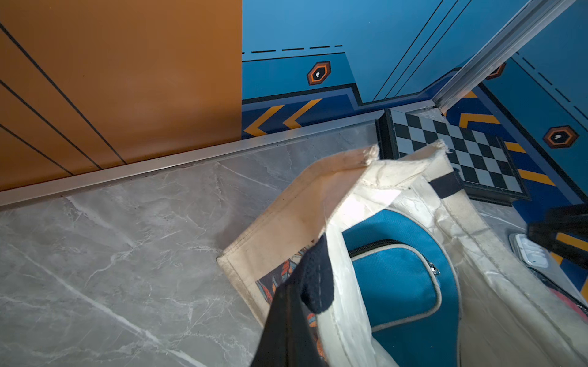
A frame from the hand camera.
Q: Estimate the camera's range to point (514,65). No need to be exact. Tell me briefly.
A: Point (514,65) sits 47 cm from the camera.
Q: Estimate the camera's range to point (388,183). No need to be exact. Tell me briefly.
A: Point (388,183) sits 18 cm from the camera.
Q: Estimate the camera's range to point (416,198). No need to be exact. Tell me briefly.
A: Point (416,198) sits 27 cm from the camera.
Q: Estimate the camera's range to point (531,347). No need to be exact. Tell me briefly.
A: Point (531,347) sits 20 cm from the camera.
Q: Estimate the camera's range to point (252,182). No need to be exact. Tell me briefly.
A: Point (252,182) sits 36 cm from the camera.
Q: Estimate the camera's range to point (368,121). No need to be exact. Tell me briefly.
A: Point (368,121) sits 50 cm from the camera.
